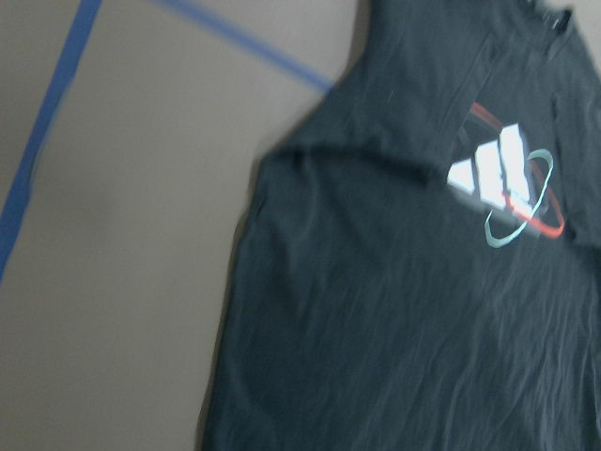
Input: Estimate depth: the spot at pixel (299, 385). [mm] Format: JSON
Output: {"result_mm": 299}
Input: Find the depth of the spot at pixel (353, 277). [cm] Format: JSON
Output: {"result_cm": 32.9}
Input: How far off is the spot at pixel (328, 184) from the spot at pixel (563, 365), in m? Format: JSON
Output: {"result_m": 0.383}
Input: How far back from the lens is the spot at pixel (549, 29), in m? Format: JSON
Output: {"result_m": 0.527}
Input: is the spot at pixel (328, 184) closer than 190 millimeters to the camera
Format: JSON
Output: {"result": false}
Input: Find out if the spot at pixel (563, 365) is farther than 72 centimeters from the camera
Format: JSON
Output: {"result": false}
